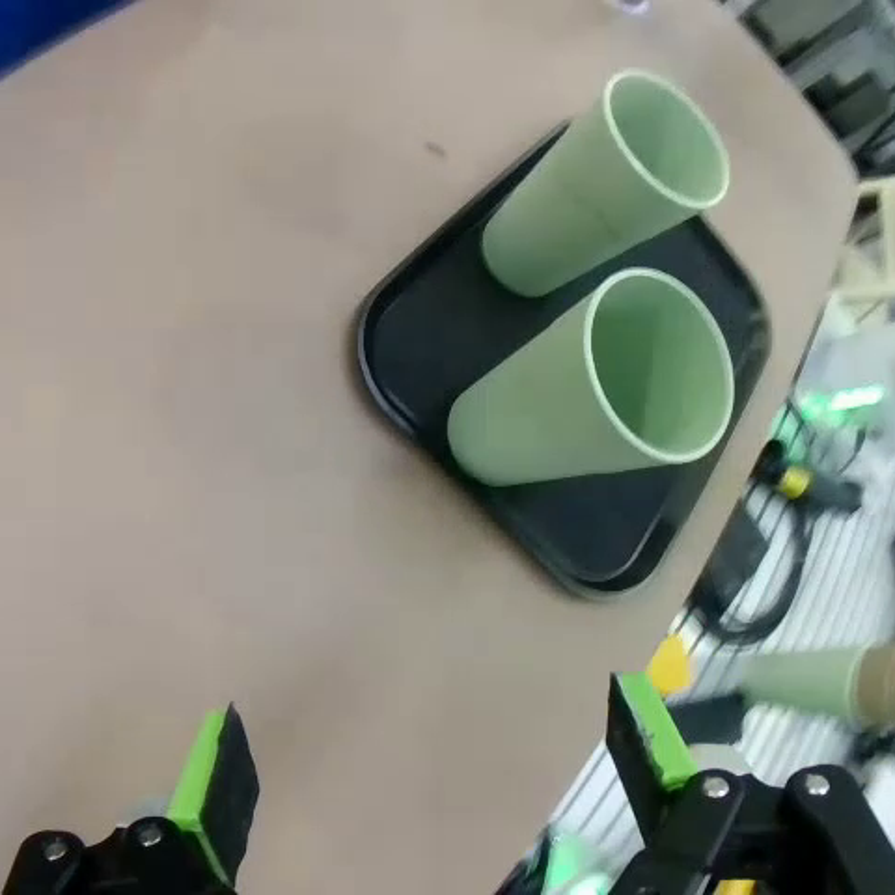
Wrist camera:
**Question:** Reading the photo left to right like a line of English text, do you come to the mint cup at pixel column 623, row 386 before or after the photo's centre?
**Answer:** after

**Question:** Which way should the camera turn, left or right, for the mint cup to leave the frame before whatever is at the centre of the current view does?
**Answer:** left

